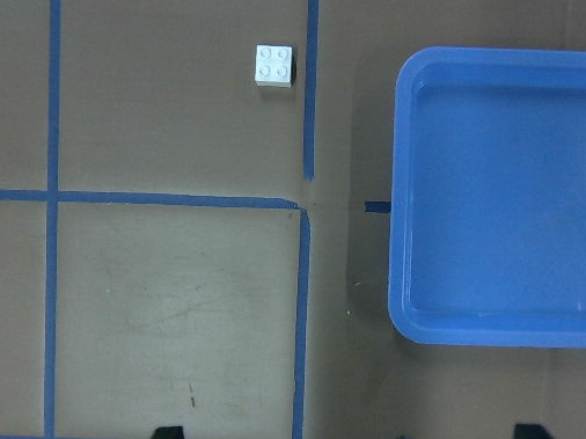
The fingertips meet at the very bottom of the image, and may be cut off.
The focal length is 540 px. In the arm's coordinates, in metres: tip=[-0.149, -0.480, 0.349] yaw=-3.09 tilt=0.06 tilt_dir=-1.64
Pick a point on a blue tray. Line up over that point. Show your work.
Blue tray: pixel (534, 192)
Spot straight below the gripper: (320, 279)
Error right in the picture ≈ 0.205 m
Error up in the picture ≈ 0.082 m
Picture right, in the arm's axes = (cos(yaw), sin(yaw)) = (cos(-3.09), sin(-3.09)) = (-0.999, -0.052)
Picture up, in the arm's axes = (-sin(yaw), cos(yaw)) = (0.052, -0.999)
Move = error right × picture right + error up × picture up = 0.205 × (-0.999, -0.052) + 0.082 × (0.052, -0.999) = (-0.201, -0.093) m
Target = tip + move = (-0.149, -0.480) + (-0.201, -0.093) = (-0.350, -0.573) m
Distance to move = √((-0.201)² + (-0.093)²) = 0.221 m
Already lined up (within 0.02 m)? 0.221 ≥ 0.02, so no
